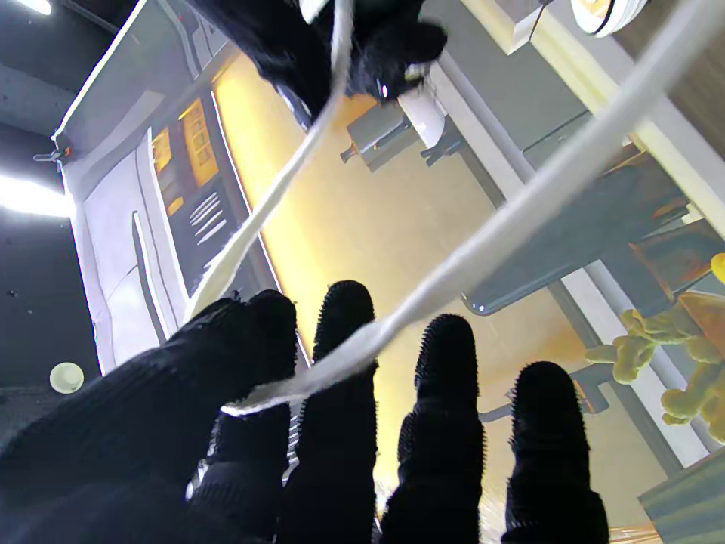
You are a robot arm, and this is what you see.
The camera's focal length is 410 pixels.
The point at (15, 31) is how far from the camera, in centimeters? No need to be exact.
287 cm

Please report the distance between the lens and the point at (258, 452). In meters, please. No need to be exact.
0.10 m

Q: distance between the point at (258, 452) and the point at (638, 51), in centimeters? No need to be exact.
55 cm

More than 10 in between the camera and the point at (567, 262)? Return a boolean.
true

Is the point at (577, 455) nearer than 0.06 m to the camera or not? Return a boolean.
false

